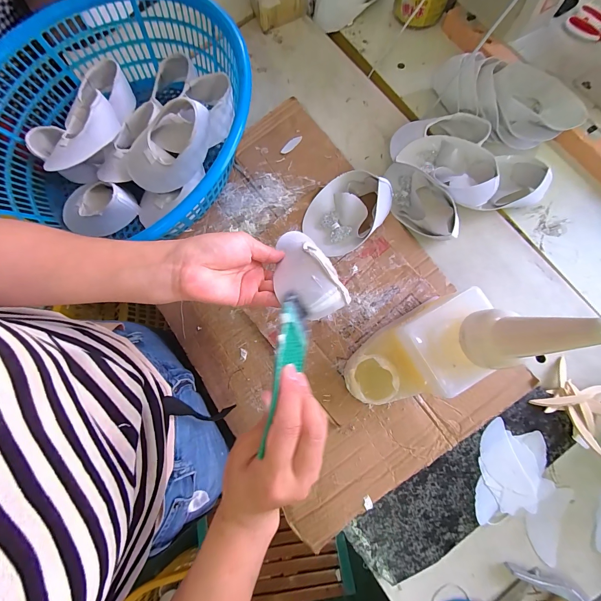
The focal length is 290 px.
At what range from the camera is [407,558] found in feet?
1.415

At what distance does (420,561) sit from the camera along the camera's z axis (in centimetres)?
43.1

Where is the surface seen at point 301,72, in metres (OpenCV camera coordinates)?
(0.002, -0.479, 0.616)

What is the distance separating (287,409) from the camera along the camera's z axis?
213 millimetres

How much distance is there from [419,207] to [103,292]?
19.56 inches

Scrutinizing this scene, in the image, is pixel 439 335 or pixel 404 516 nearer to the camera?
pixel 439 335

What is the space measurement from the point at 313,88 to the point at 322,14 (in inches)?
7.05

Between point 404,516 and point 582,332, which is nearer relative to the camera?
point 582,332

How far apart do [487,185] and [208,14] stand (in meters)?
0.539

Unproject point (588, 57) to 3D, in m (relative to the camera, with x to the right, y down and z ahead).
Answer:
(0.582, -0.490, 0.588)

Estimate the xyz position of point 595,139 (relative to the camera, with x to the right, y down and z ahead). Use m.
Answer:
(0.541, -0.296, 0.535)

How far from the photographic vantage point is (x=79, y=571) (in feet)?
0.626

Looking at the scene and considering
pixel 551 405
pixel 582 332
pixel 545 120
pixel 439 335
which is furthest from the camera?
pixel 545 120

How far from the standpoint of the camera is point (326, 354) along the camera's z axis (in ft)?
1.587

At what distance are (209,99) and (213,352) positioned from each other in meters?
0.457

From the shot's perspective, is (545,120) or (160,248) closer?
(160,248)

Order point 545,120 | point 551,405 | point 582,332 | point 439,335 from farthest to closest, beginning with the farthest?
point 545,120 > point 551,405 > point 439,335 > point 582,332

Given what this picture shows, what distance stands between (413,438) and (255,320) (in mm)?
313

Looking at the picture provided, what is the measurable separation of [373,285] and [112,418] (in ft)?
1.289

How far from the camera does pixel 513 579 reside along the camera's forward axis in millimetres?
428

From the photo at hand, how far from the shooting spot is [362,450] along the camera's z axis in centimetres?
45.9

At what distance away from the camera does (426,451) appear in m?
0.451

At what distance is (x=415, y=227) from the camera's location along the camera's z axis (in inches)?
20.23
